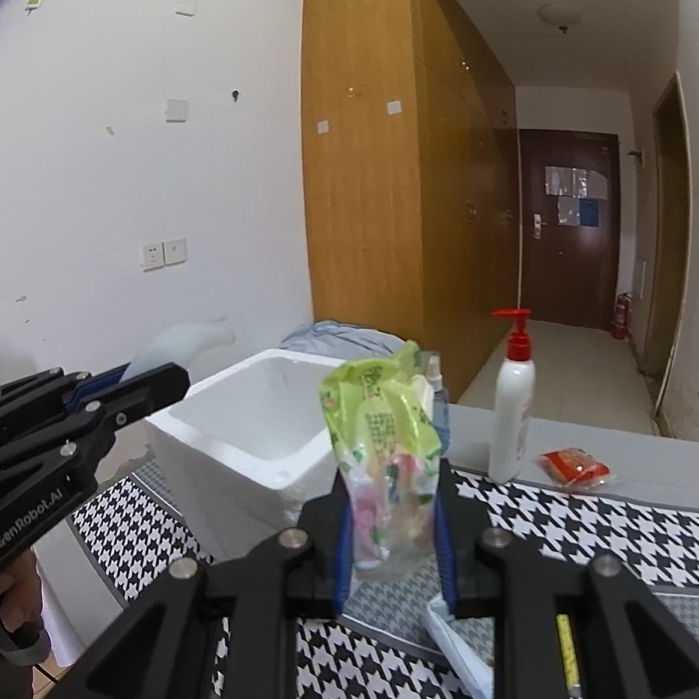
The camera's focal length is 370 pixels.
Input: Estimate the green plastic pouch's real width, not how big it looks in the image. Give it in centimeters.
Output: 3.1 centimetres
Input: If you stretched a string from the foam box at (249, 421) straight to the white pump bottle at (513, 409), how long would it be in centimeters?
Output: 27.8 centimetres
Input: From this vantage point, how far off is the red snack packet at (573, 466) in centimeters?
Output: 39.3 centimetres
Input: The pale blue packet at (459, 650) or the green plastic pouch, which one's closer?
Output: The green plastic pouch
